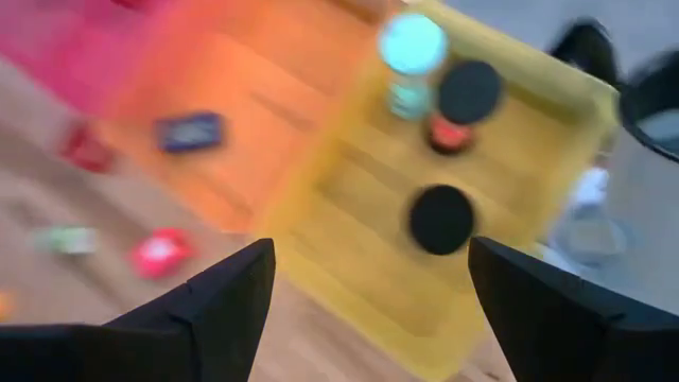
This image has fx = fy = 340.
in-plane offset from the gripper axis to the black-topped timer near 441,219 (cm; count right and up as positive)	[+5.1, -3.9]
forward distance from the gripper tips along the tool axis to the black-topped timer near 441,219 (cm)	10.4
